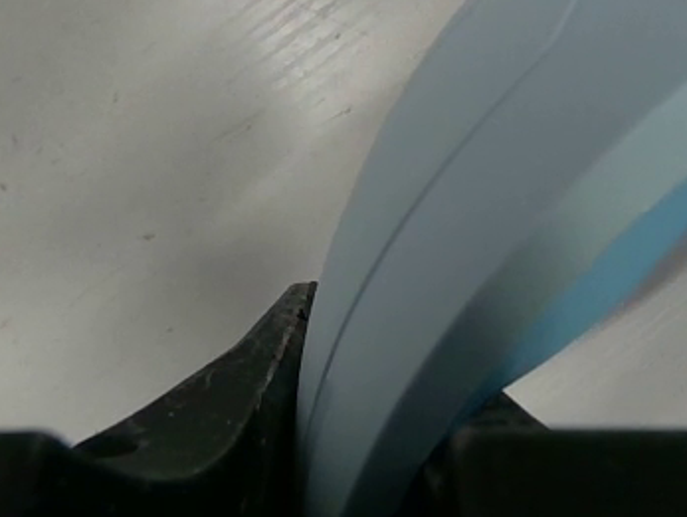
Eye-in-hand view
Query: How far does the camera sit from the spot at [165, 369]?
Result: 8.5 in
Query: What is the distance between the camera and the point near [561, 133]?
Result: 2.4 in
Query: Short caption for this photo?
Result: Gripper holding a curved object
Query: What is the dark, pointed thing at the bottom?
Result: It looks like a finger of the robot's gripper.
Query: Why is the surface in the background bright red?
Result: It isn't red; the background surface is a pale grey with small dark marks.
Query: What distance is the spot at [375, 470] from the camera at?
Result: 2.9 in
